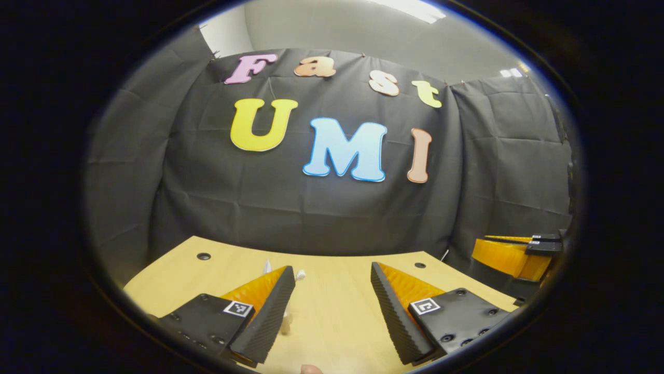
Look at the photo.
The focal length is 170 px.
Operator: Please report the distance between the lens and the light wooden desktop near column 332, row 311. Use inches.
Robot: 12.9 in
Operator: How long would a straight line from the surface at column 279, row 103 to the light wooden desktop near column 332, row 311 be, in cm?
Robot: 107.4 cm
